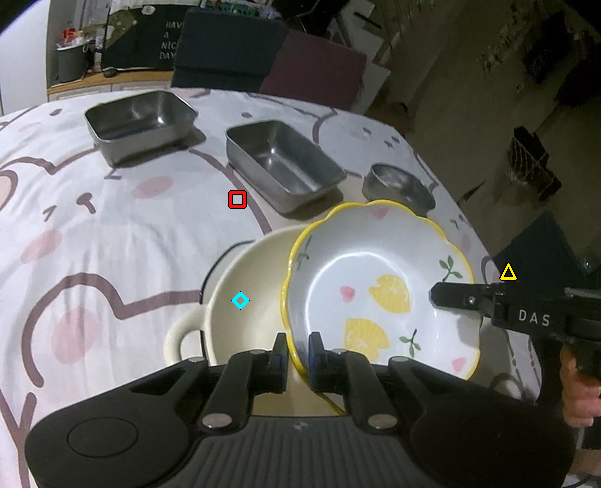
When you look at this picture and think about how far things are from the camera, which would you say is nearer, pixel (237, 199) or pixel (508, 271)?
pixel (237, 199)
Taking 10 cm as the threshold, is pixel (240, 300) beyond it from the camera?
yes
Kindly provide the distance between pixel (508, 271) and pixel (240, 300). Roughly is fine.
127 cm
